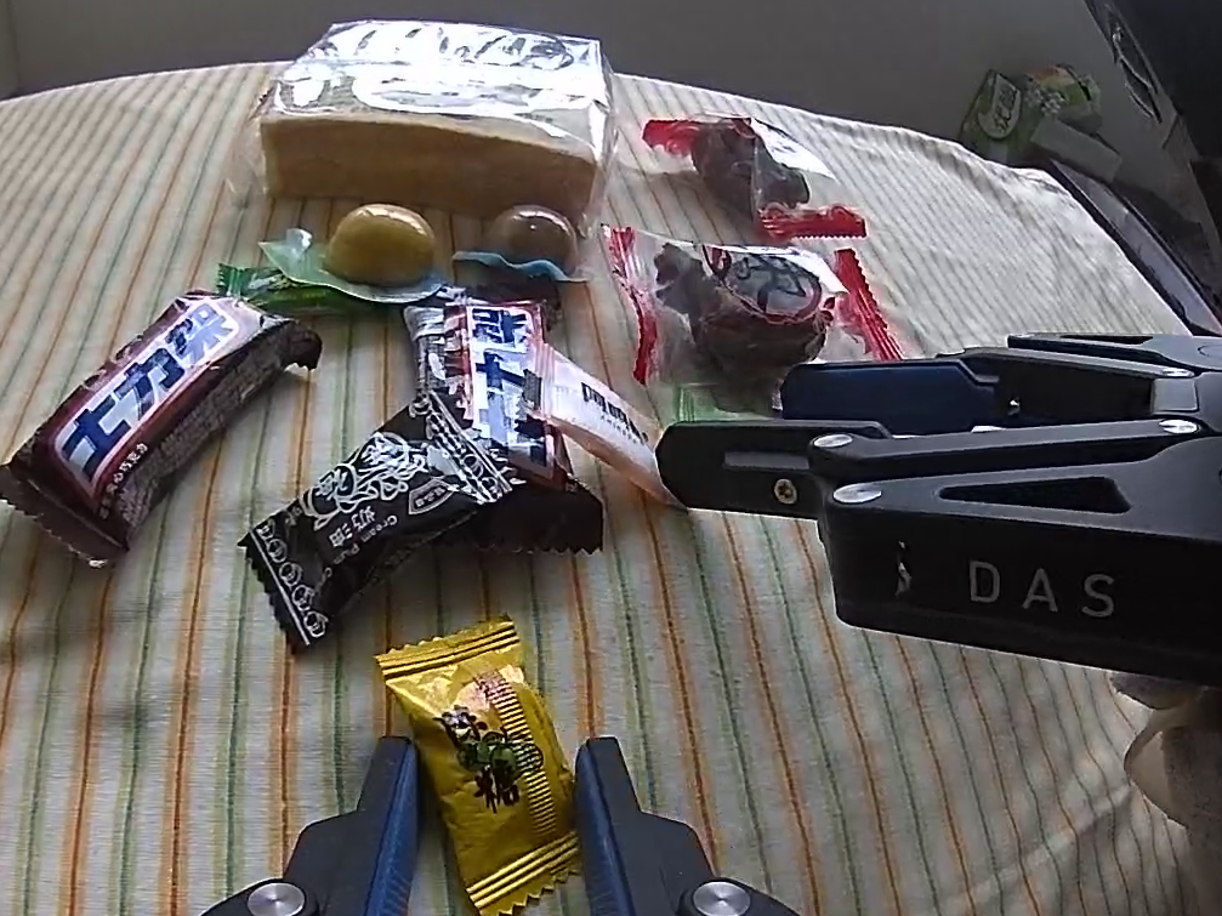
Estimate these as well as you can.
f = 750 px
[request] Can you estimate how wide the small yellow wrapper actually is?
(A) 3.5 cm (B) 2.1 cm
[reply] (B)
[request] What's the biggest dimension of the small yellow wrapper?
(A) 2.4 cm (B) 4.6 cm
[reply] (B)
